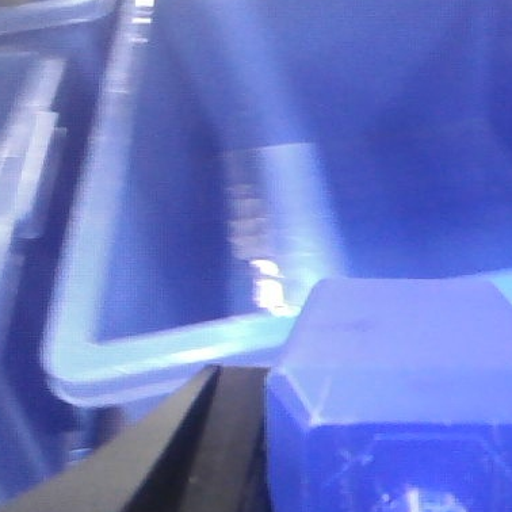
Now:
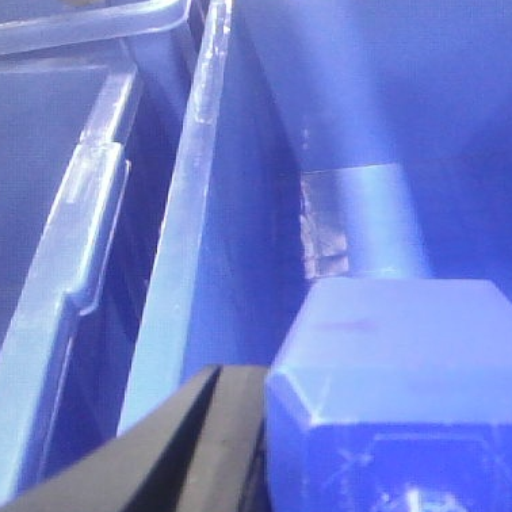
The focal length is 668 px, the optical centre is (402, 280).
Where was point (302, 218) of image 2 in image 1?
[224, 190]
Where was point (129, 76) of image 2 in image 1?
[56, 60]
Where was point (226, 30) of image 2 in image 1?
[143, 21]
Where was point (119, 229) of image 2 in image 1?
[51, 183]
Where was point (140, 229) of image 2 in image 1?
[70, 188]
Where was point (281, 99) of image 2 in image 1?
[200, 84]
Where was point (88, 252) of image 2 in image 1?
[24, 195]
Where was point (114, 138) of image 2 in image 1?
[44, 110]
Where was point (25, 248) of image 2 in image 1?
out of view
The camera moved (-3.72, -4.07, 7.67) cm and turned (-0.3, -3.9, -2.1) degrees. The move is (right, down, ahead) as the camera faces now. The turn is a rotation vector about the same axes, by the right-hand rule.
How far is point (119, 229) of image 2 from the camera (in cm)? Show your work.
Same point in image 1: (51, 183)
Lens distortion: small
Without the rotation = (51, 183) rotated by (0.3, 3.9, 2.1) degrees = (111, 171)
Shift in y = 171 - 229 = -58 px
Pixels from centre = 171 - 280 = -109 px
Depth = (focal length * move down - pixels from centre * move ahead) / shift = (668 * (-4.07) - (-109) * 7.67) / (-58) = (-2718.76 - (-836.03)) / (-58) = -1882.73 / (-58) = 32.5 cm
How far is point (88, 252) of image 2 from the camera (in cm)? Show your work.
Same point in image 1: (24, 195)
Lens distortion: small
Without the rotation = (24, 195) rotated by (0.3, 3.9, 2.1) degrees = (85, 182)
Shift in y = 182 - 252 = -70 px
Pixels from centre = 182 - 280 = -98 px
Depth = (focal length * move down - pixels from centre * move ahead) / shift = (668 * (-4.07) - (-98) * 7.67) / (-70) = (-2718.76 - (-751.66)) / (-70) = -1967.1 / (-70) = 28.1 cm
